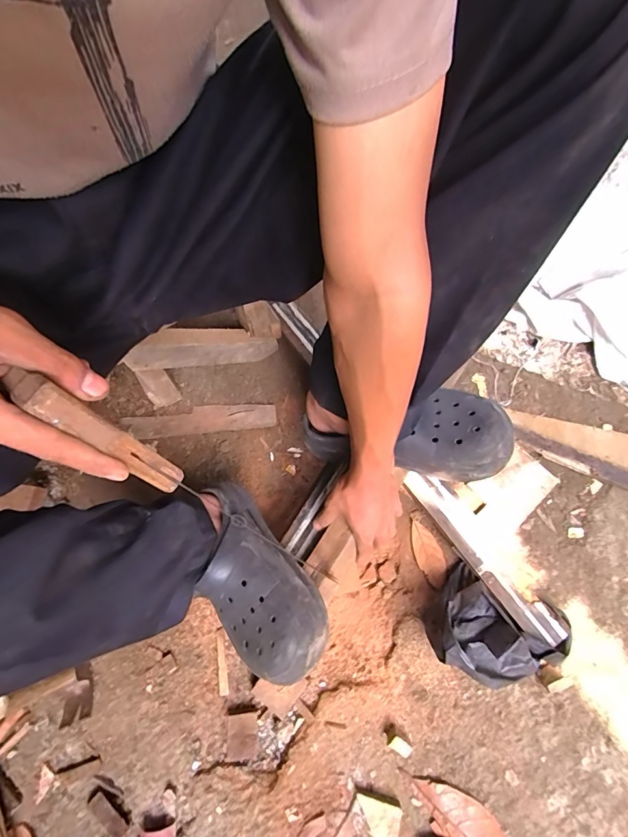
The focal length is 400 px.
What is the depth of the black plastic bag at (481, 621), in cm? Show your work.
Edges: (442, 586), (568, 655)
Physical size: about 20.3 cm
Apparent size = sqrt((568 - 442)^2 + (655 - 586)^2) = 144 px
Distance from the camera = focal length * physical size / apparent size = 400 * 20.3 / 144 = 56.4 cm
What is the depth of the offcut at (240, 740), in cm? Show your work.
Edges: (241, 713), (241, 762)
Physical size: about 6.9 cm
Apparent size = 762 - 713 = 49 px
Distance from the camera = focal length * physical size / apparent size = 400 * 6.9 / 49 = 56.3 cm
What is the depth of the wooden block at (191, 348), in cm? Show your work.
Edges: (129, 352), (278, 347)
Physical size: about 24.3 cm
Apparent size = sqrt((278 - 129)^2 + (352 - 347)^2) = 149 px
Distance from the camera = focal length * physical size / apparent size = 400 * 24.3 / 149 = 65.2 cm
